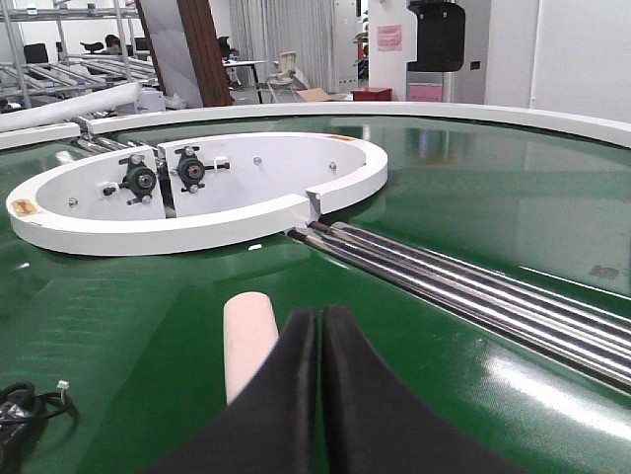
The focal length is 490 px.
[request] Depth estimate for the spot at pixel column 566, row 384, please. I need it in cm. Just the number.
[reply] 36.2
[request] The spot at pixel column 306, row 330 — depth? I need it in cm. Just the number.
[reply] 10.3
[request] Let me know the depth of the spot at pixel column 425, row 203. I need it in cm. Just the number.
[reply] 76.4
[request] Would you say the spot at pixel column 169, row 289 lies more than 80 cm from where the camera is? Yes or no?
[reply] No
[request] Measure the straight-line distance from the spot at pixel column 425, row 203 to the spot at pixel column 306, row 330. I need it in cm. Just the number.
[reply] 68.6
[request] Measure the spot at pixel column 169, row 289 to the spot at pixel column 321, row 449, straight line. I need it in cm. Just the number.
[reply] 28.1
[request] Depth to the spot at pixel column 318, row 196, please. I need it in cm. Just the number.
[reply] 69.2
[request] how far between the spot at pixel column 566, row 384 and the spot at pixel column 615, row 414
I need it in cm. Just the number.
[reply] 3.7
